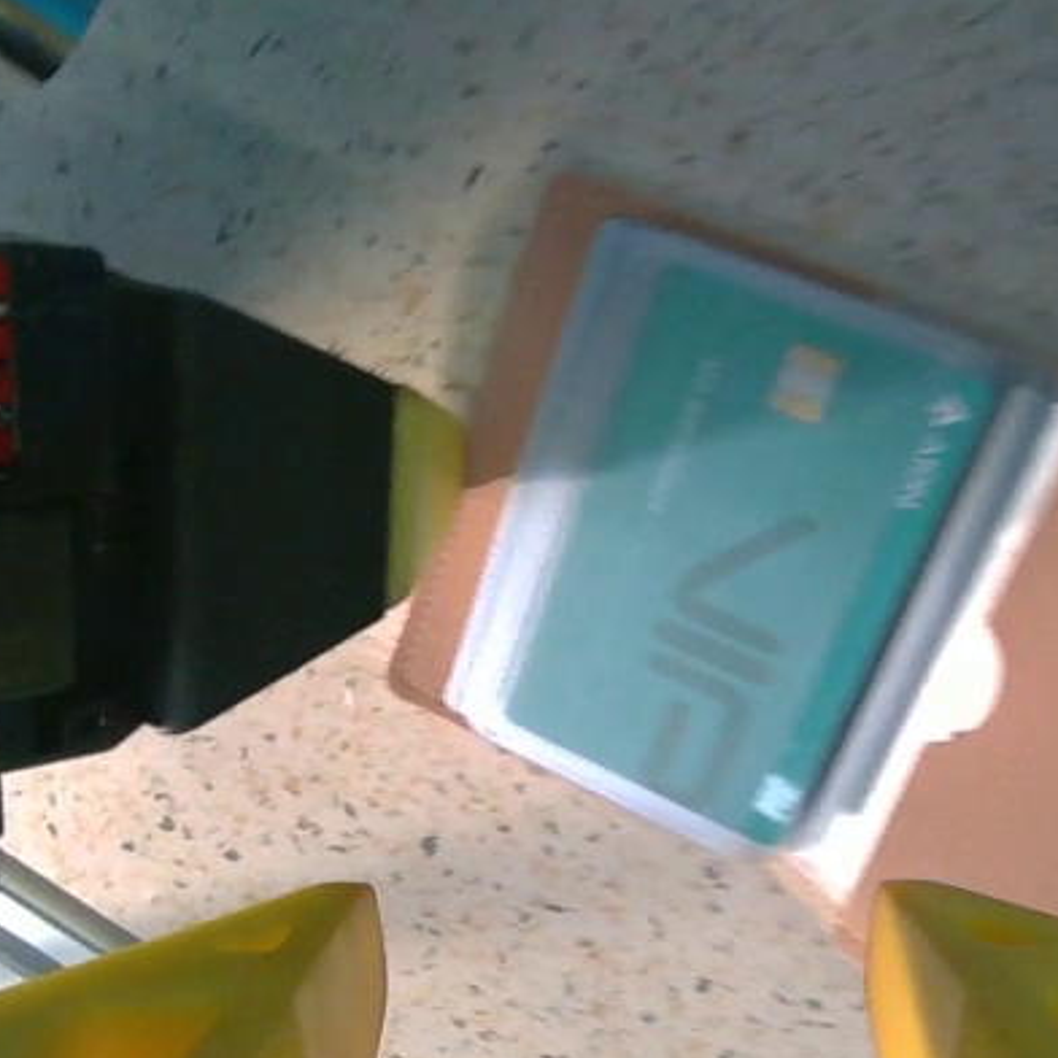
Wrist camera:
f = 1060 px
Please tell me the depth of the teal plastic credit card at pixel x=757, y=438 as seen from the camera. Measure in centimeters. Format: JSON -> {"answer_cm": 17.2}
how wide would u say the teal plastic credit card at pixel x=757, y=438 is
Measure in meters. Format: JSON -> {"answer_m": 0.069}
